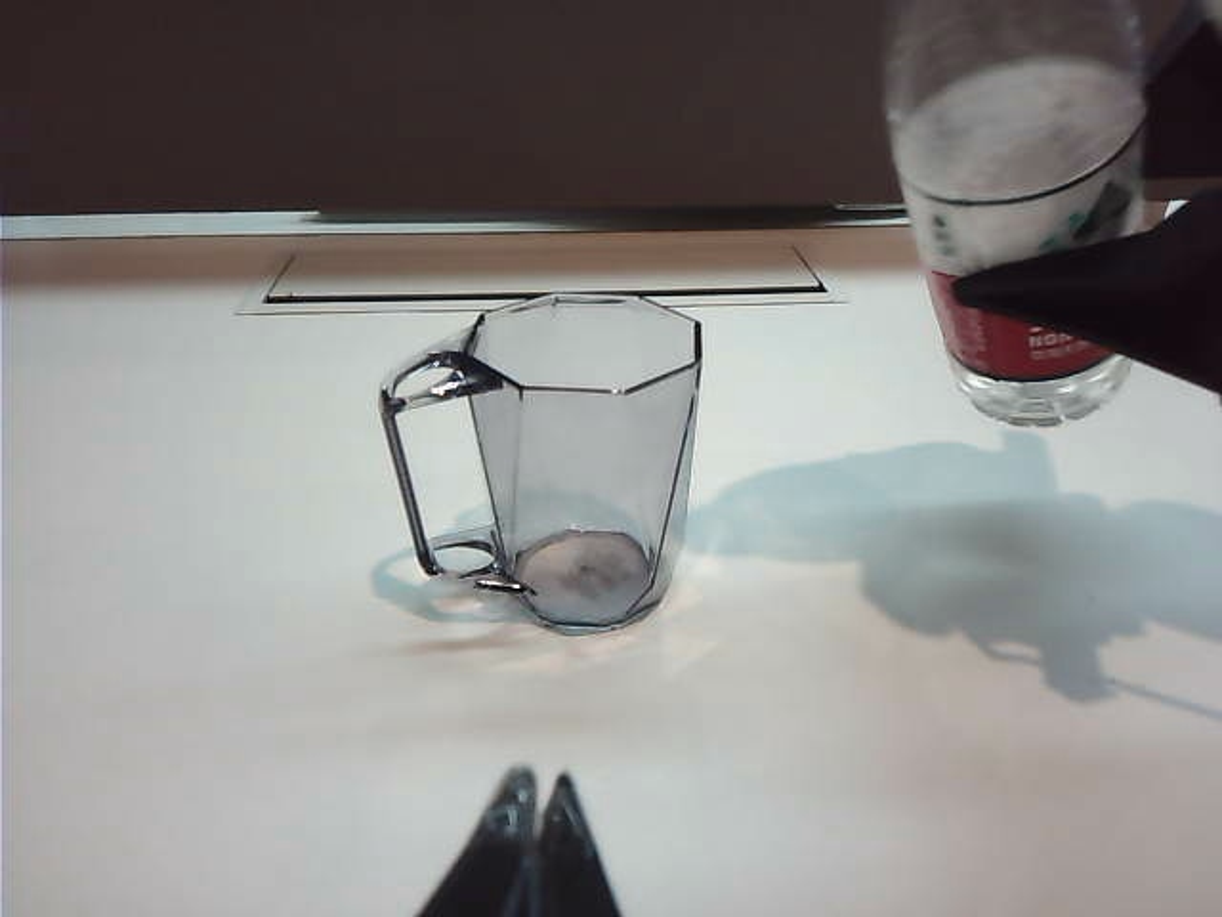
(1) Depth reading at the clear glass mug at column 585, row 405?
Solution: 25.9 cm
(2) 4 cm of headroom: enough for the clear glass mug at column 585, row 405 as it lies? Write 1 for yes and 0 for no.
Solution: 0
